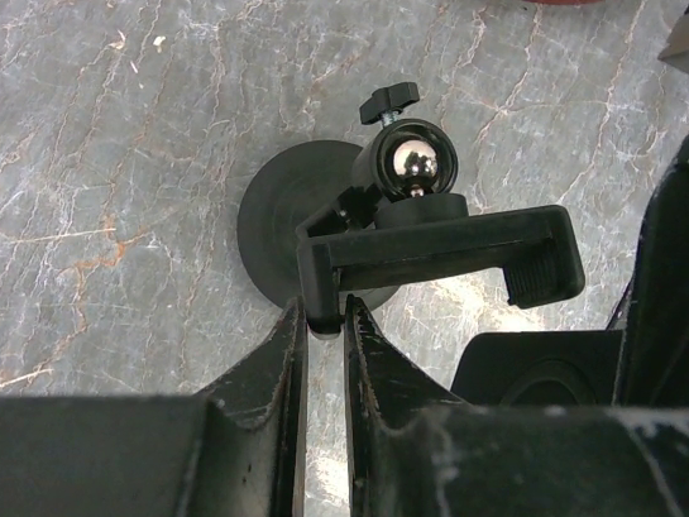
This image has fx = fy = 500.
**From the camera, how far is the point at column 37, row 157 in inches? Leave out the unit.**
11.5

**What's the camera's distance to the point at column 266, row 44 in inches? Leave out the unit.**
12.5

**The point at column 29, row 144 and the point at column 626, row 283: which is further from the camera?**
point at column 626, row 283

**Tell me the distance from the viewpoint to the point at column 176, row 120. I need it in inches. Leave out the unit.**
12.0

